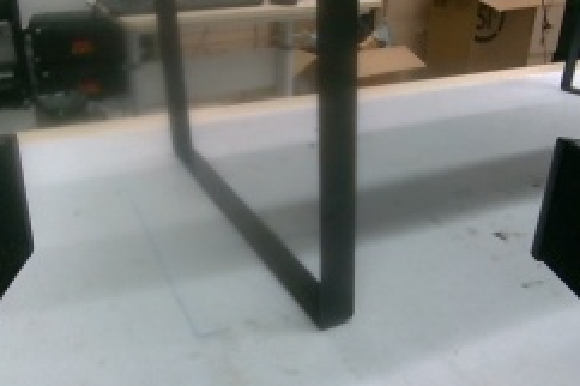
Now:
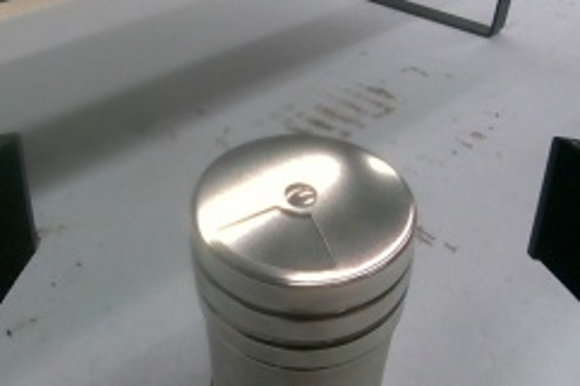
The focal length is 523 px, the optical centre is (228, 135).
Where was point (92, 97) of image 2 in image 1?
[474, 159]
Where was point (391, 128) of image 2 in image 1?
out of view
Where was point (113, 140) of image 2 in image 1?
[515, 188]
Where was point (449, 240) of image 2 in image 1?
out of view
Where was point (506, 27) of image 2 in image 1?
out of view
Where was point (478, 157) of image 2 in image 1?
out of view
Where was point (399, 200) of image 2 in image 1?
out of view
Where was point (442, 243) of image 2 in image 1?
out of view
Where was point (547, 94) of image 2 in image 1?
out of view
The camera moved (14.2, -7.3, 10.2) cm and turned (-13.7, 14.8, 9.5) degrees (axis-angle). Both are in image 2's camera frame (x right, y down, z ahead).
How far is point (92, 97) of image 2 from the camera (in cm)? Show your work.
In image 1: (474, 159)
Lens distortion: small
Without the rotation = (474, 159) rotated by (13.7, -14.8, -9.5) degrees = (318, 7)
Disparity in x = 318 - 92 = 226 px
Pixels from centre = 318 - 228 = 90 px
Depth = (focal length * move right - pixels from centre * move ahead) / disparity = (523 * 14.2 - 90 * 10.2) / 226 = (7426.6 - 918) / 226 = 6508.6 / 226 = 28.8 cm
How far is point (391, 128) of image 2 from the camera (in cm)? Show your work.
In image 1: out of view, so can't triangulate
Estimated depth: about 24.7 cm
